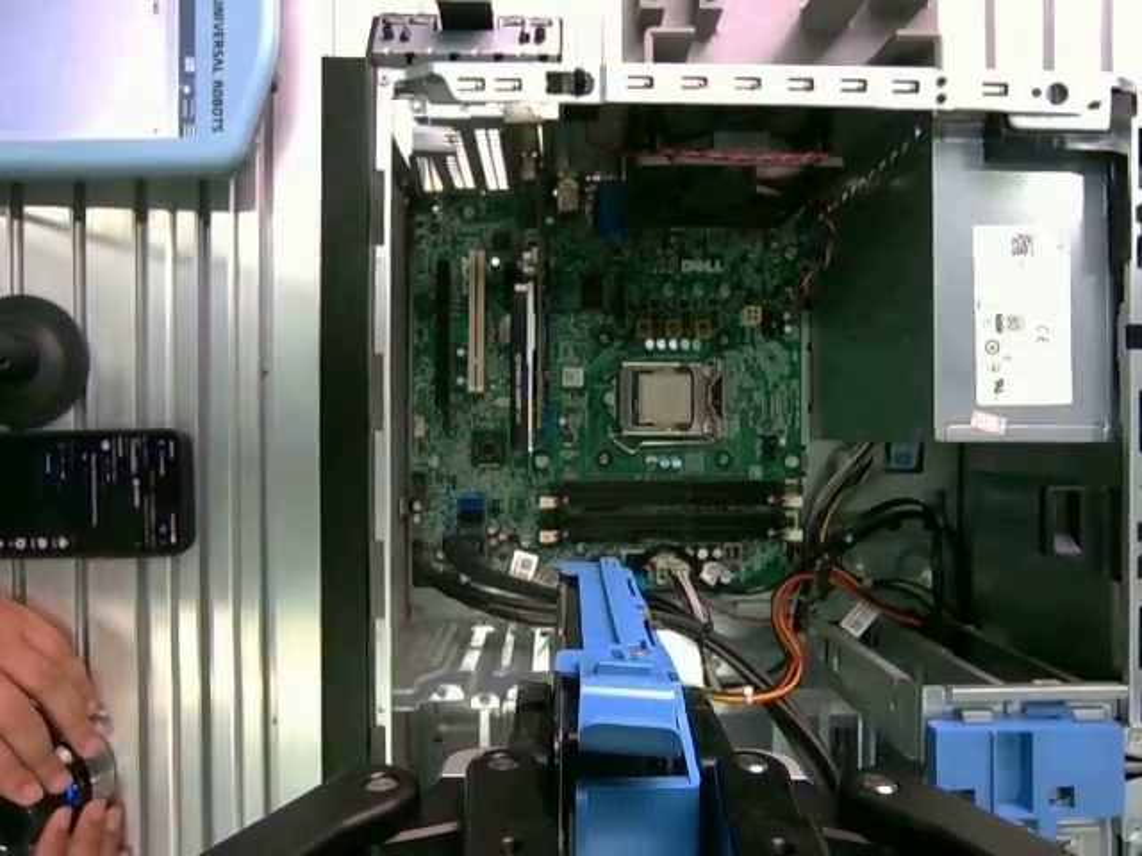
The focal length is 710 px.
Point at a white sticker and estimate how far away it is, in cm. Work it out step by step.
Position in the image: (1021, 259)
Endpoints: (1021, 228), (1025, 406)
Size in the image = √((1025 − 1021)² + (406 − 228)²) = 178 px
Real size ≈ 7.8 cm
Distance from the camera = focal length × real size ÷ size in the image = 710 × 7.8 ÷ 178 = 31.1 cm
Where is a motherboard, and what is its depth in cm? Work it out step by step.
Position in the image: (609, 370)
Endpoints: (415, 385), (801, 388)
Size in the image = √((801 − 415)² + (388 − 385)²) = 386 px
Real size ≈ 24.0 cm
Distance from the camera = focal length × real size ÷ size in the image = 710 × 24.0 ÷ 386 = 44.1 cm
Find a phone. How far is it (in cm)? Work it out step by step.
Position in the image: (84, 494)
Endpoints: (98, 430), (98, 557)
Size in the image = 557 − 430 = 127 px
Real size ≈ 7.9 cm
Distance from the camera = focal length × real size ÷ size in the image = 710 × 7.9 ÷ 127 = 44.2 cm
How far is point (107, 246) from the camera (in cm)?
44.7
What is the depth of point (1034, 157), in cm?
30.2
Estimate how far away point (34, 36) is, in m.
0.42
